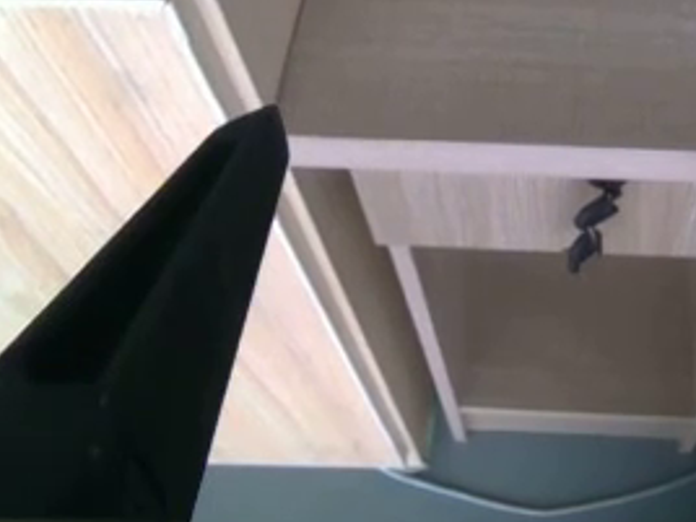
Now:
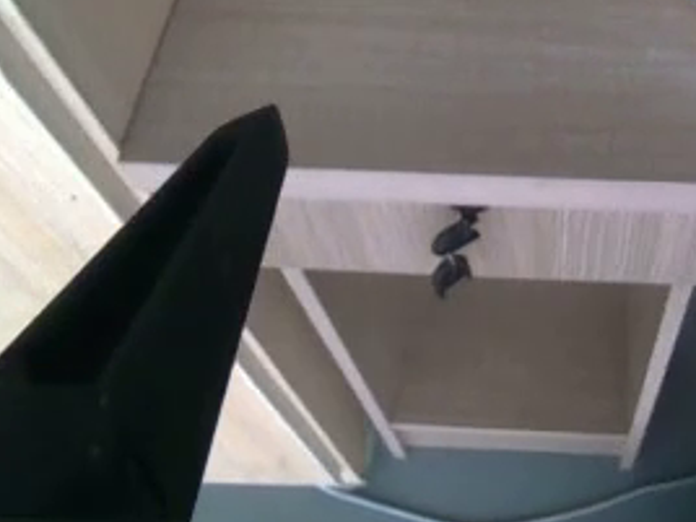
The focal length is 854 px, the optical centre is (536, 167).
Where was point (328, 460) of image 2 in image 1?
[399, 443]
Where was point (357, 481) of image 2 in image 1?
[419, 464]
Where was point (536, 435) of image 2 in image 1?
[602, 418]
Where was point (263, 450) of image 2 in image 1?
[341, 433]
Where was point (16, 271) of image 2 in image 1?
hidden
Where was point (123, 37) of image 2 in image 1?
[273, 11]
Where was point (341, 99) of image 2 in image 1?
[485, 75]
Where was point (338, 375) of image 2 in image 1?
[413, 357]
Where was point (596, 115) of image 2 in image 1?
out of view
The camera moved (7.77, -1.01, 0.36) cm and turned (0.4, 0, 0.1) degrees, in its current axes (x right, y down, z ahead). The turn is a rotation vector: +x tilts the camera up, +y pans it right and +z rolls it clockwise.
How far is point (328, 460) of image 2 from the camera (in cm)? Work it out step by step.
Same point in image 1: (399, 443)
Lens distortion: small
With the camera's turn undone = (399, 443) rotated by (-0.4, 0, -0.1) degrees = (399, 450)
Parallax in x = 399 - 328 = 71 px
Pixels from centre = 399 - 536 = -137 px
Depth = (focal length × move right - pixels from centre × move ahead) / parallax = (854 × 7.77 - (-137) × 0.36) / 71 = (6635.58 - (-49.32)) / 71 = 6684.9 / 71 = 94.2 cm
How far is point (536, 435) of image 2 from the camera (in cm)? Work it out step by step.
Same point in image 1: (602, 418)
Lens distortion: small
With the camera's turn undone = (602, 418) rotated by (-0.4, 0, -0.1) degrees = (603, 424)
Parallax in x = 603 - 536 = 67 px
Pixels from centre = 603 - 536 = 67 px
Depth = (focal length × move right - pixels from centre × move ahead) / parallax = (854 × 7.77 - 67 × 0.36) / 67 = (6635.58 - 24.12) / 67 = 6611.46 / 67 = 98.7 cm
